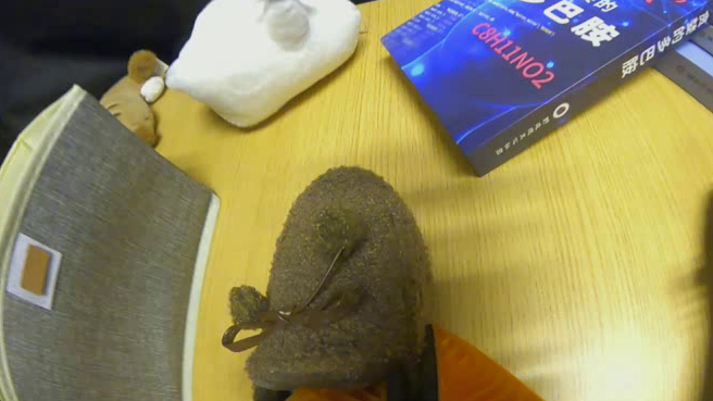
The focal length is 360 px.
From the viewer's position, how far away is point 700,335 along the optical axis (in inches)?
4.58

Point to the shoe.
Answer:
(341,282)

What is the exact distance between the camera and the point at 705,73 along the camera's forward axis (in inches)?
6.34

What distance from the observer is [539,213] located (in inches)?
8.11

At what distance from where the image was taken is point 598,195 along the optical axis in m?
0.194

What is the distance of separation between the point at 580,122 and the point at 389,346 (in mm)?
233

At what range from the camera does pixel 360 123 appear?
1.018ft

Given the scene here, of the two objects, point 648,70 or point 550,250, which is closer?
point 550,250

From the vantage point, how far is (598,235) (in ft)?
0.594

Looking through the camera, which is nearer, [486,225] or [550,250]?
[550,250]

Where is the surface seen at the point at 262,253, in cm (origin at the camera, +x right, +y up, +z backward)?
(-7.5, -4.8, -27.2)

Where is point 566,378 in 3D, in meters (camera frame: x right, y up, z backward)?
(0.108, -0.115, -0.147)

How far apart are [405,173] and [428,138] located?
40 millimetres

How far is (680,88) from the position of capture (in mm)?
198

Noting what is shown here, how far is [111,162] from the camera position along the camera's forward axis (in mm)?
199

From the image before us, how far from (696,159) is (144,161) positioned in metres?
0.404

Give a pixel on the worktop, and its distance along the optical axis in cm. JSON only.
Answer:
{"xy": [580, 249], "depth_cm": 18.2}

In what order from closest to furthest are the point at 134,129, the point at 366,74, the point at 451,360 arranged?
the point at 451,360 < the point at 366,74 < the point at 134,129

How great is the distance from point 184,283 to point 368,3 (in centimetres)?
45.9
